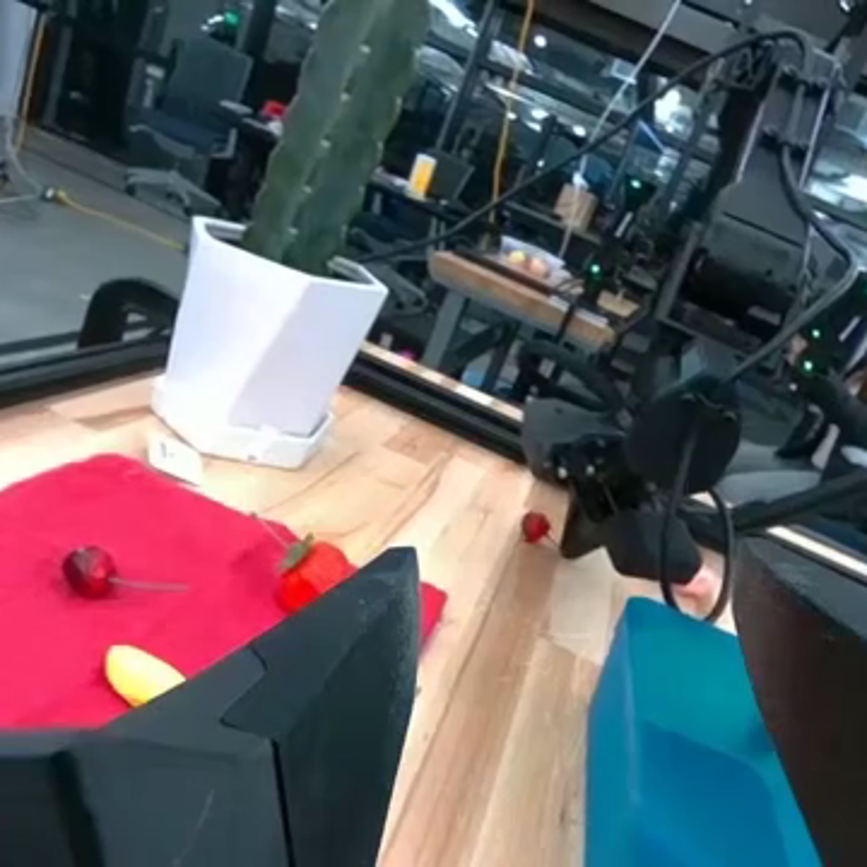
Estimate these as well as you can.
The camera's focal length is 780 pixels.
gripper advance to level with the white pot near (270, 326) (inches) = 16.1
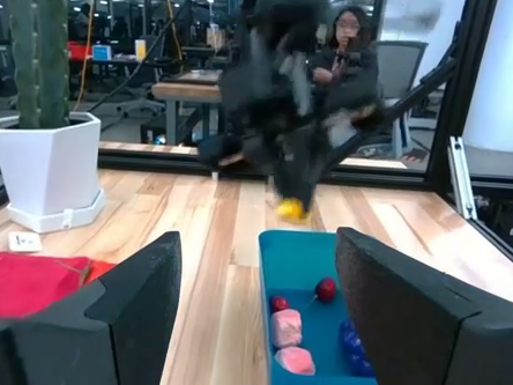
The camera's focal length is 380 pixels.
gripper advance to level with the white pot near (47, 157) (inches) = 13.9
